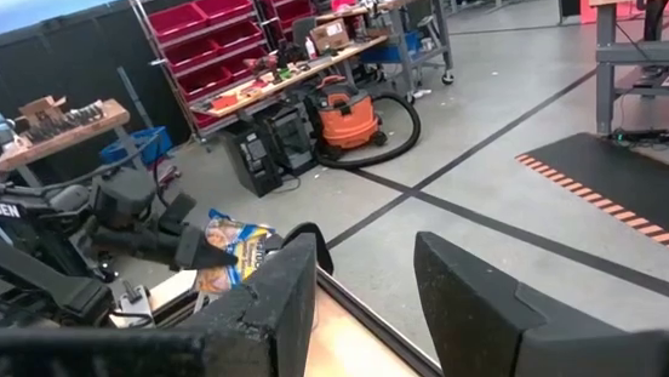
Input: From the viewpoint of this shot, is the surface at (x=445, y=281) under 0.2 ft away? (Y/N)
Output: N
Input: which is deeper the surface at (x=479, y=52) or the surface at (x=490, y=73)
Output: The more distant is the surface at (x=479, y=52).
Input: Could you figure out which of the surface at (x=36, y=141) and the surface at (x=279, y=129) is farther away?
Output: The surface at (x=279, y=129) is the more distant one.
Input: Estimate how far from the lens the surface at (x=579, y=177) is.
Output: 7.0 ft from the camera.
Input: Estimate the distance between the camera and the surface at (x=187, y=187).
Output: The depth is 12.0 ft.
